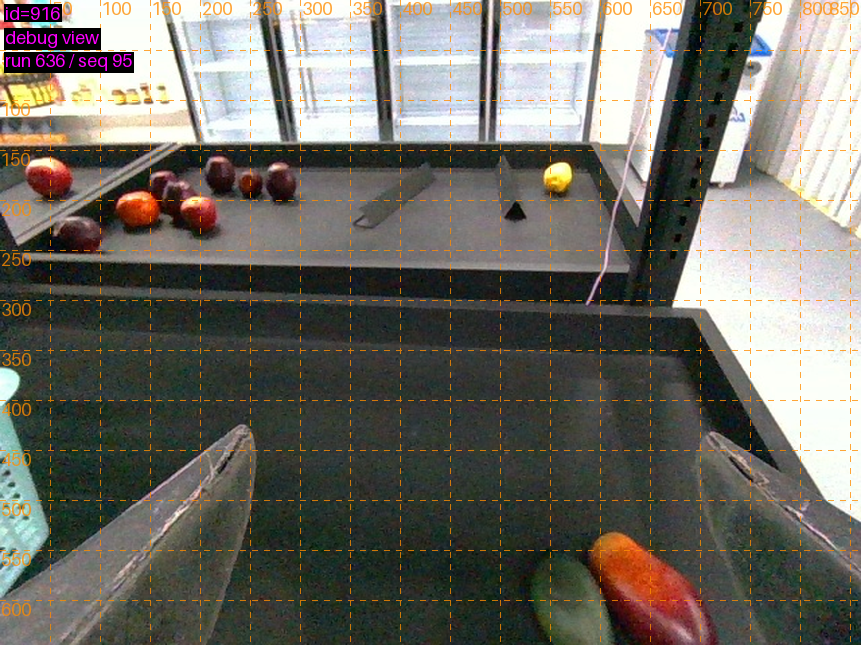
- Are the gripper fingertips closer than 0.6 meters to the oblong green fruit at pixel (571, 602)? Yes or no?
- yes
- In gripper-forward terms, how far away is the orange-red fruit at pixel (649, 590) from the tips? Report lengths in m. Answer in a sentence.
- Projected onto the approach axis, the distance from the fingertips to the orange-red fruit at pixel (649, 590) comes to 0.204 meters.
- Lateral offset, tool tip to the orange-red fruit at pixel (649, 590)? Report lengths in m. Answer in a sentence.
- Taken left-right from the claw, the orange-red fruit at pixel (649, 590) is located 0.177 meters right.
